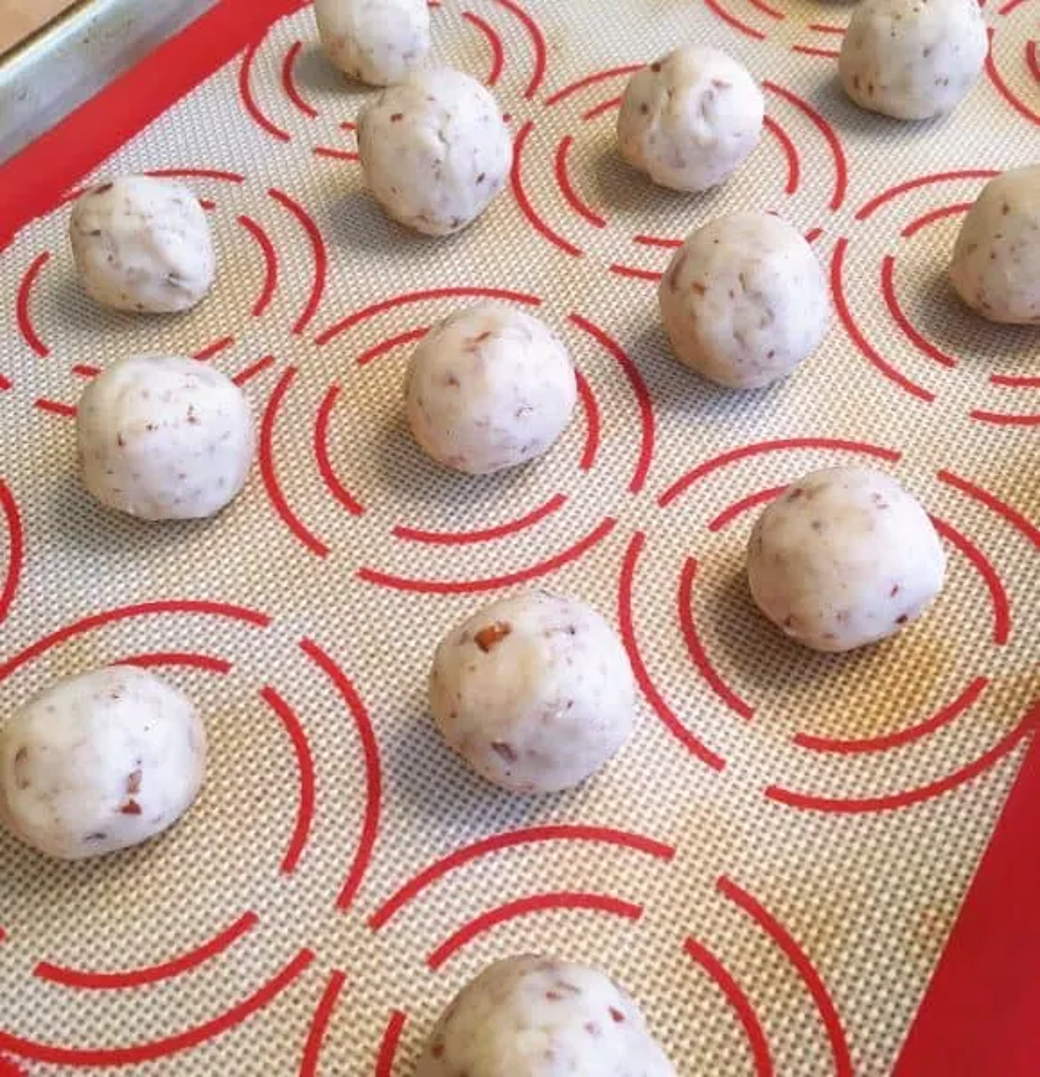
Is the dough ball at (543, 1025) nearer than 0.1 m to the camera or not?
no
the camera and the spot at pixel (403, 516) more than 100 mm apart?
yes
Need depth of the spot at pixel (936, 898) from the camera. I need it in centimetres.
Depth: 27.5 cm.
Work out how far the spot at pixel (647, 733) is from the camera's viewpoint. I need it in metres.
Approximately 0.295 m.
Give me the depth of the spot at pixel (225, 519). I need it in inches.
Estimated at 12.6 in.
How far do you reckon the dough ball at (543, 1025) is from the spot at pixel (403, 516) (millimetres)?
Around 98 mm, point to point.
